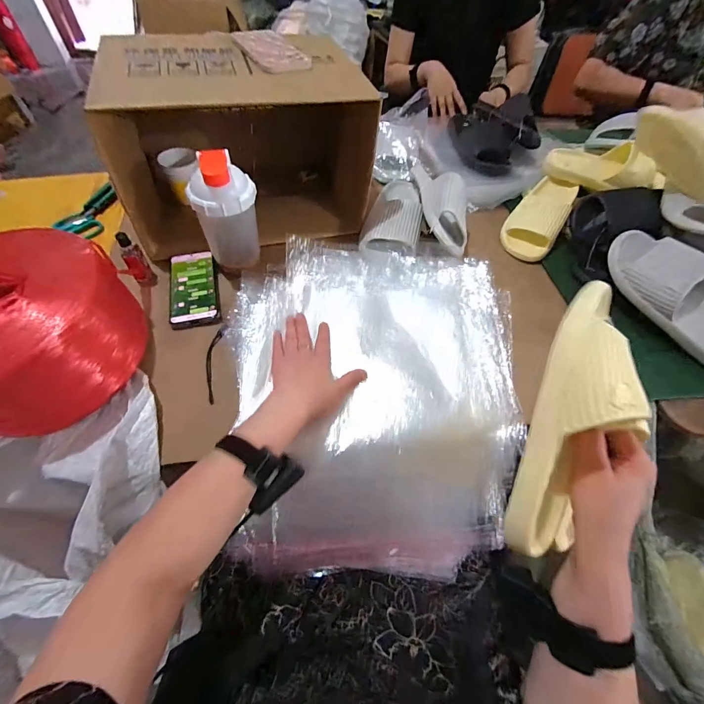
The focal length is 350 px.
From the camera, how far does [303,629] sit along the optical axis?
0.393 meters

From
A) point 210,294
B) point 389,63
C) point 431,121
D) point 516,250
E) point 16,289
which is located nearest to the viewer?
point 16,289

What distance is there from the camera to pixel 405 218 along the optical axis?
0.678m

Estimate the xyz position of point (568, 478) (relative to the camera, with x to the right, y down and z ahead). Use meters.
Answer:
(0.210, 0.122, 0.337)

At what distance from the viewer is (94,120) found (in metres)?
0.449

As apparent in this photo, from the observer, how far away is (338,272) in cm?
60.4

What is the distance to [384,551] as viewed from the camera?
46.7 cm

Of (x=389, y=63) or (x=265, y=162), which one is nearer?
(x=265, y=162)

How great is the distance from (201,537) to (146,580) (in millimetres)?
52

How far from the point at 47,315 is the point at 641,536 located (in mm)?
800

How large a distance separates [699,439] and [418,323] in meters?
0.484

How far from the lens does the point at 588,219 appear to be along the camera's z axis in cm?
70.9

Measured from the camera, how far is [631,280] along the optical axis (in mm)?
599

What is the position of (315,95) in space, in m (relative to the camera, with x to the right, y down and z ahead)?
(-0.058, -0.402, 0.545)

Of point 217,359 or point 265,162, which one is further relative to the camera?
point 265,162

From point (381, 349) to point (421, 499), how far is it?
0.708 feet

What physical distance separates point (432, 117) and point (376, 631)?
1.251 m

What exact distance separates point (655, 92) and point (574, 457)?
1.413 metres

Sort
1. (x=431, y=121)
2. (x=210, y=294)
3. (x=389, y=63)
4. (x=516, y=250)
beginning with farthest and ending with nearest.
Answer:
1. (x=389, y=63)
2. (x=431, y=121)
3. (x=516, y=250)
4. (x=210, y=294)

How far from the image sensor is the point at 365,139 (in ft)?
1.937

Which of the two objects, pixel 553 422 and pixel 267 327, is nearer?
pixel 553 422

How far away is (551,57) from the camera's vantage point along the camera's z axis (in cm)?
146.3

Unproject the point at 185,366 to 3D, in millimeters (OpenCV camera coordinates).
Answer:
(-247, 22, 518)
